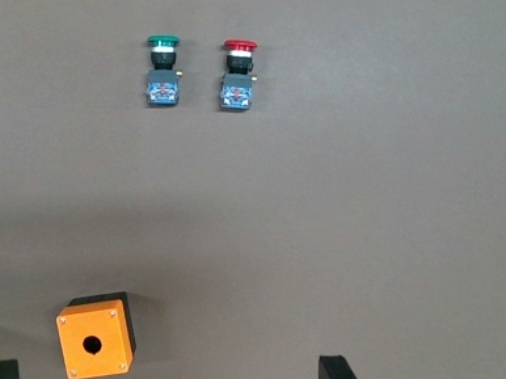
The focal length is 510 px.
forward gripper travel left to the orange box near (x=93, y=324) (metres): 0.40
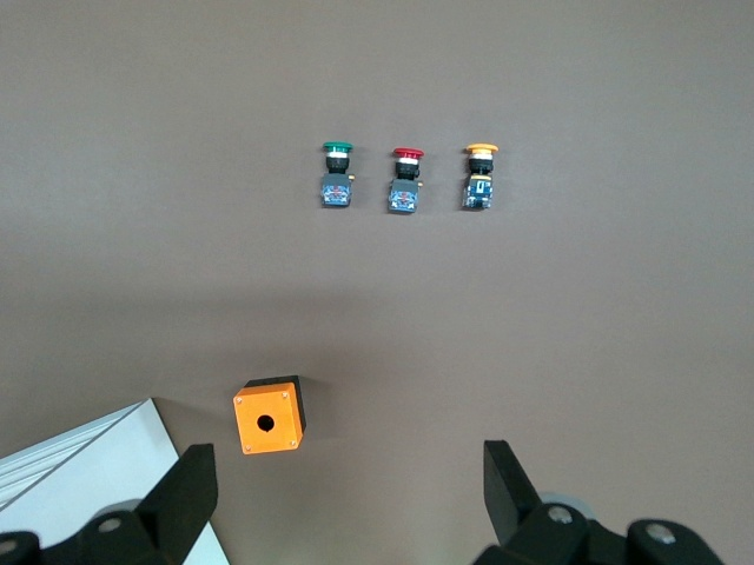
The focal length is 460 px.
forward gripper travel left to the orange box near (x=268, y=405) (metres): 0.40
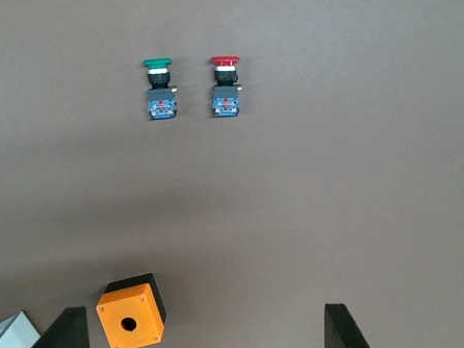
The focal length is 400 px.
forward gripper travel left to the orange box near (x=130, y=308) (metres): 0.37
